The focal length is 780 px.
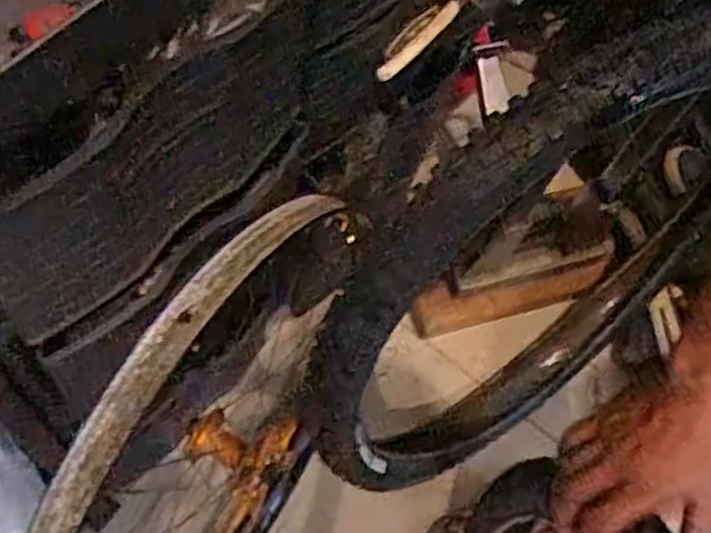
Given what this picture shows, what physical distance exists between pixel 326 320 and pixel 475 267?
0.345 m

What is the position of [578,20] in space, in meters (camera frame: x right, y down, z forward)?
(0.338, -0.376, 1.181)

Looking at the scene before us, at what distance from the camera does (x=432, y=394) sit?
4.106 ft

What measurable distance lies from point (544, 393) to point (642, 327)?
7.20 inches

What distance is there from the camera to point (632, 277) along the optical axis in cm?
121.1

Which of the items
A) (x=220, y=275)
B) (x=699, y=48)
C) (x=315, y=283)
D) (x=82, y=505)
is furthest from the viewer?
(x=699, y=48)

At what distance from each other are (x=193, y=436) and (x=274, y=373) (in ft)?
0.416

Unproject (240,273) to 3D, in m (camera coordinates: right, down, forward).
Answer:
(-0.096, 0.005, 0.643)

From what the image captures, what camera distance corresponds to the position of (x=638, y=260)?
1210mm

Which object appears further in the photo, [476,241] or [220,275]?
[476,241]

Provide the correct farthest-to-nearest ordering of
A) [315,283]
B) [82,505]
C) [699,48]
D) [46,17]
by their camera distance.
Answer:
1. [699,48]
2. [315,283]
3. [82,505]
4. [46,17]

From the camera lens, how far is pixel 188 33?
1.600 ft

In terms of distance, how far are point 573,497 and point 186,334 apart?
0.315 meters

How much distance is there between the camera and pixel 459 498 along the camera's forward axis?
1131mm

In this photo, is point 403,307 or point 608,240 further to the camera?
point 608,240

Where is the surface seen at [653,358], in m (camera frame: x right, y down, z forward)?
(0.444, 0.134, 1.215)

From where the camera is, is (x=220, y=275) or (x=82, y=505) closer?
(x=82, y=505)

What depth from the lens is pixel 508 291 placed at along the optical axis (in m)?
1.269

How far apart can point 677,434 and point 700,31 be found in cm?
78.0

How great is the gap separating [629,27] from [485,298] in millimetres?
466

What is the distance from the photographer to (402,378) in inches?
48.90

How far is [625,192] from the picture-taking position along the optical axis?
118.6 cm

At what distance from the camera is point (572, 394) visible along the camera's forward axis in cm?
120.2
